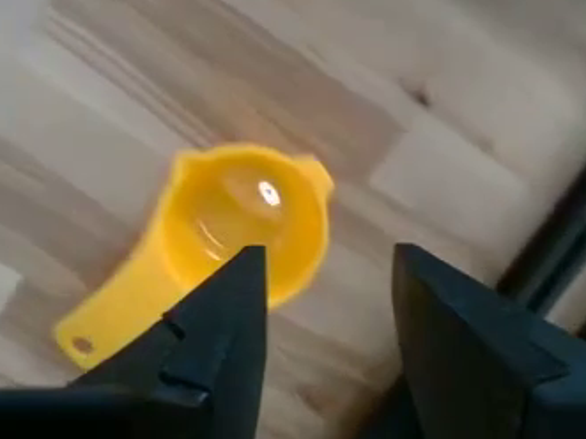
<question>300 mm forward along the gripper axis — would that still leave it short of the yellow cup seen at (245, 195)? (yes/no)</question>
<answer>no</answer>
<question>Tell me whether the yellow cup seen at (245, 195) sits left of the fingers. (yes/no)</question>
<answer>yes</answer>
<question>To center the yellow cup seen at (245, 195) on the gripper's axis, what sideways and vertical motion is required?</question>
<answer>27 mm left, 43 mm down</answer>
